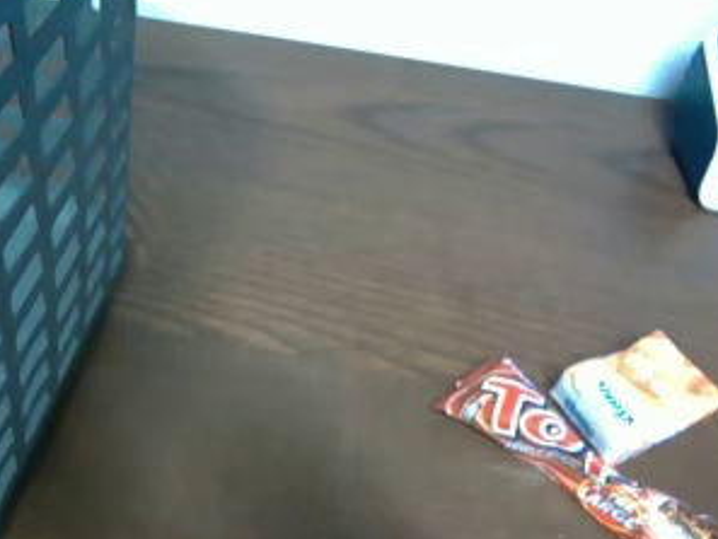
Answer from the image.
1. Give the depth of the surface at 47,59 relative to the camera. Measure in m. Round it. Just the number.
0.26
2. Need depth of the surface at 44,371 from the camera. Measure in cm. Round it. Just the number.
34
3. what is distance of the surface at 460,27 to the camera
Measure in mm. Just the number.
674
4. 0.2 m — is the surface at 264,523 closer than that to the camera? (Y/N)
N.
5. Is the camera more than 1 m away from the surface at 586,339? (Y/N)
N.
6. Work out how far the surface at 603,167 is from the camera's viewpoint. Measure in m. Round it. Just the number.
0.62
